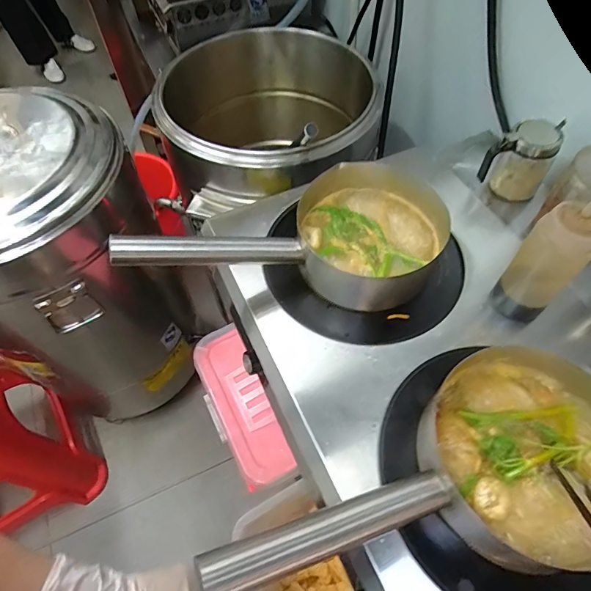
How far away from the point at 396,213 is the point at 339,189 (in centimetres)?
9.4

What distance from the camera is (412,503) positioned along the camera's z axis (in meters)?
0.38

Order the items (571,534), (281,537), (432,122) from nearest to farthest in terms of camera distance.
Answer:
(281,537), (571,534), (432,122)

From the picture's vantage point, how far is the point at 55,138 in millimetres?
688

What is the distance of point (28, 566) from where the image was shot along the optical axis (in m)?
0.35

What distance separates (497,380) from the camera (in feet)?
1.60

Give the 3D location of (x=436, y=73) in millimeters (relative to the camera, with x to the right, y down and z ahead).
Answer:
(303, -476, 897)

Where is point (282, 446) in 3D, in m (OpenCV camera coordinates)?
(-0.022, 0.263, 0.727)

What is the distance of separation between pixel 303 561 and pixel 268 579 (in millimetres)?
31

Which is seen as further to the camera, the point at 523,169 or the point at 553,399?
the point at 523,169

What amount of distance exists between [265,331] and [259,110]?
0.65 metres

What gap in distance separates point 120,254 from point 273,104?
73.6cm

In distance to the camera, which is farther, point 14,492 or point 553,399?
point 14,492

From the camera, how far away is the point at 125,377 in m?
1.04

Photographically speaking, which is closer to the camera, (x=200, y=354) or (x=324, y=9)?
(x=200, y=354)

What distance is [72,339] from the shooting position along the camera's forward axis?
38.60 inches

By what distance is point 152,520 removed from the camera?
1.15 m

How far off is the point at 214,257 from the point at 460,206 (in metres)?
0.45

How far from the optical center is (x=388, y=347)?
0.70 m

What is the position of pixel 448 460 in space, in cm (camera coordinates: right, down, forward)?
(15.9, 17.2, 43.4)

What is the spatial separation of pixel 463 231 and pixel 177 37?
937mm

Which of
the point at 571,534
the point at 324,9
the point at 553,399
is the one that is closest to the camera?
the point at 571,534

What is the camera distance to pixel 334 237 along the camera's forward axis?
599 millimetres
